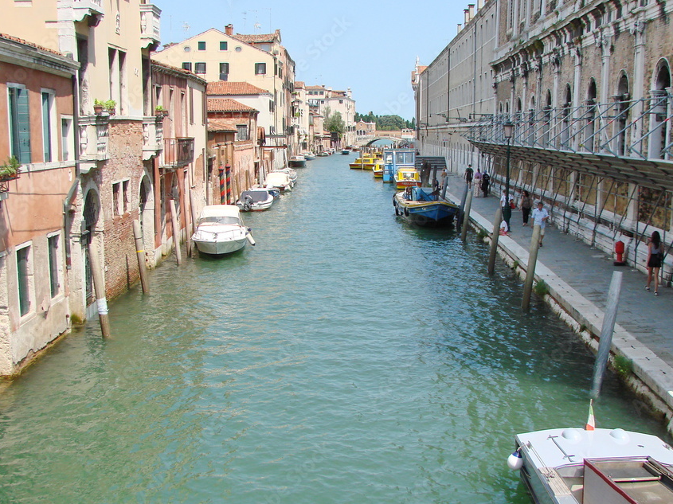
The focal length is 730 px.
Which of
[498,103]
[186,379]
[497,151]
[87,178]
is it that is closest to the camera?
[186,379]

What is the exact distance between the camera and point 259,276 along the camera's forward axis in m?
18.7

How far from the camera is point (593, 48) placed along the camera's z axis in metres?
19.5

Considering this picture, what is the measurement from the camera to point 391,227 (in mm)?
28546

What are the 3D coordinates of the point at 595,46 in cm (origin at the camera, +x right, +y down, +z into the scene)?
(688, -546, 1936)

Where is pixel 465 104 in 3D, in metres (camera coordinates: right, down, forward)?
(8.34, -9.51, 47.17)

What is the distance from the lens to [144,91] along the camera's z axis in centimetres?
1810

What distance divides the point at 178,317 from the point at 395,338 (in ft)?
14.4

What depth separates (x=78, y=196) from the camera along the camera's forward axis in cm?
1282

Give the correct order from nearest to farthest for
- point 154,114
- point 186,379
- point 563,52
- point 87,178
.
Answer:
point 186,379 → point 87,178 → point 154,114 → point 563,52

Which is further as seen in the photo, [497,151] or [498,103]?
[498,103]

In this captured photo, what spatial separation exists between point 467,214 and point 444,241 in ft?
4.49

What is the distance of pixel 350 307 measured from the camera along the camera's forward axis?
1537cm

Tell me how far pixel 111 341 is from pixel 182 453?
14.5ft

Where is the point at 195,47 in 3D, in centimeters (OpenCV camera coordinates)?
(-1036, -1506, 5417)

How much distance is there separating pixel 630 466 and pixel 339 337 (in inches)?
271

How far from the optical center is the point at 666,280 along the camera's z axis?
13563 mm

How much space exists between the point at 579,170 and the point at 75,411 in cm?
1363

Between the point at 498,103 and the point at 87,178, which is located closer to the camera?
the point at 87,178

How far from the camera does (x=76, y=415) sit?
375 inches

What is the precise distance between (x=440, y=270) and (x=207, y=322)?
24.5 feet

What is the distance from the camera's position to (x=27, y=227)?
35.0 feet

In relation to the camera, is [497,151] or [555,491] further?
[497,151]
